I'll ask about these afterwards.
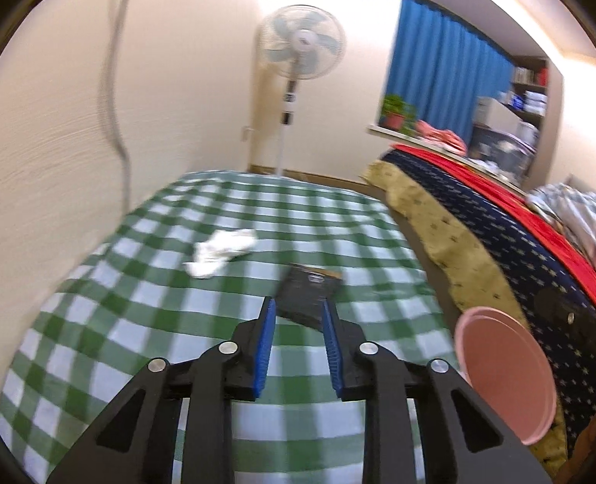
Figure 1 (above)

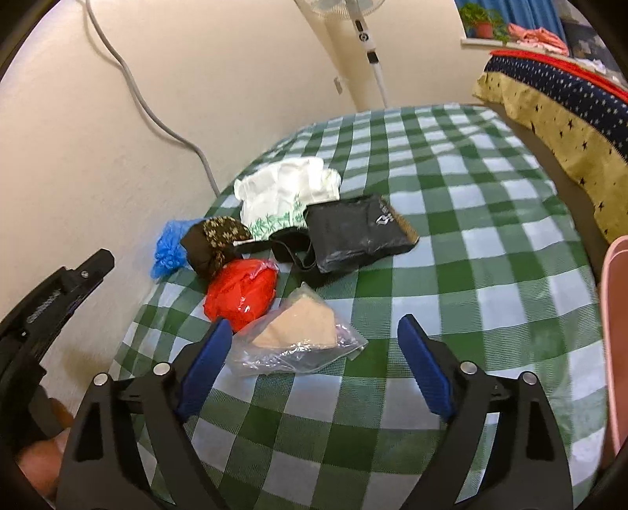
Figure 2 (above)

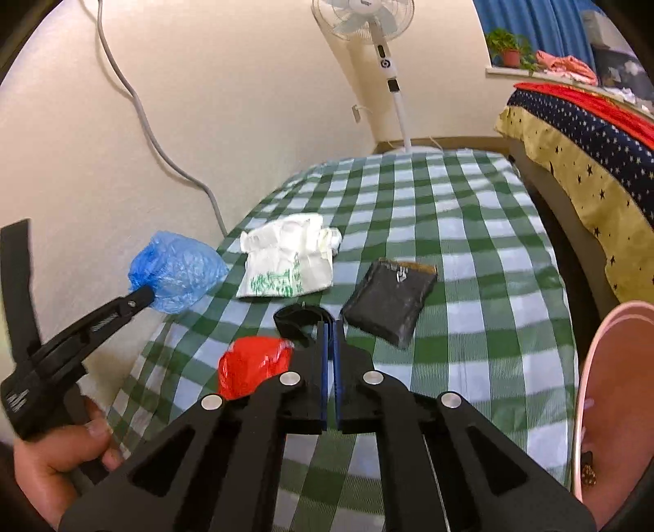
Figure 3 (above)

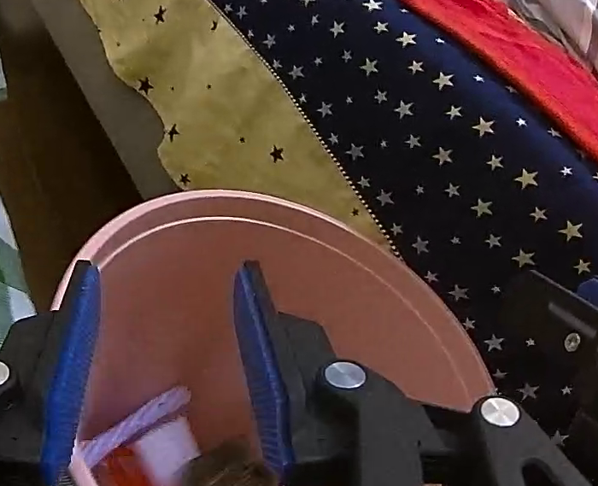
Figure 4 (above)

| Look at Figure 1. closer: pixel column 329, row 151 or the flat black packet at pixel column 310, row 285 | The flat black packet at pixel column 310, row 285 |
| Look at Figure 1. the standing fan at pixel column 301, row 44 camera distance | 825 mm |
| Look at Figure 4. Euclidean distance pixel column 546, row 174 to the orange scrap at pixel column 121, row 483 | 352 mm |
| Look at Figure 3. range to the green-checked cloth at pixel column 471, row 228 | 244 mm |
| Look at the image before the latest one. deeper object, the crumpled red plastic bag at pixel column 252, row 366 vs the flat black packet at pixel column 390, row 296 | The flat black packet |
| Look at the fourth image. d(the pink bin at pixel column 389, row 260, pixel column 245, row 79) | 185 mm |
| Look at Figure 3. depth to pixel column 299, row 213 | 400 mm |
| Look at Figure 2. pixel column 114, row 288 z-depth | 220 mm |
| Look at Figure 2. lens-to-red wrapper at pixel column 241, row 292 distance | 174 mm |
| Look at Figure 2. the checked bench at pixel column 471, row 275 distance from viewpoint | 142 mm |
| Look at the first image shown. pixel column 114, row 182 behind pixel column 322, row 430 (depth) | 133 mm |
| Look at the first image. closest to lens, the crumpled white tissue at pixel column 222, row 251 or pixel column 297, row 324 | Pixel column 297, row 324 |
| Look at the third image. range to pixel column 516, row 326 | 153 mm |
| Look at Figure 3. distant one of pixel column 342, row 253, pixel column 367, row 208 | Pixel column 367, row 208 |
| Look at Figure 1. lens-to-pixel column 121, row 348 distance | 144 mm |
